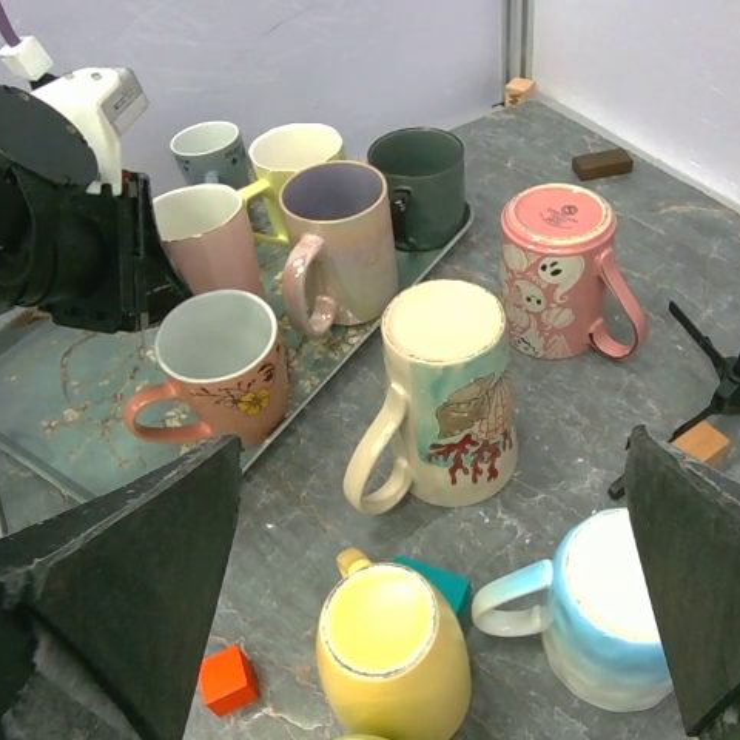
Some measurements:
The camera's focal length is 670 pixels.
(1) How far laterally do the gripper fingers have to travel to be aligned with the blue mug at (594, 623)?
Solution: right 7.6 cm
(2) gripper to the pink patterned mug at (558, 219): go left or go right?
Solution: right
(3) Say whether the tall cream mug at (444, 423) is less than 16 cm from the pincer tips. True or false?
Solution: false
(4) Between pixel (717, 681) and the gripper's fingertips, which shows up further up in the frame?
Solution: the gripper's fingertips
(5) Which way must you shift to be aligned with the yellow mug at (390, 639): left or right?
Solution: left
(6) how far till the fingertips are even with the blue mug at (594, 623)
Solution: 2.7 cm
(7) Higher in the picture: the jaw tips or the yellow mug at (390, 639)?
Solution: the jaw tips
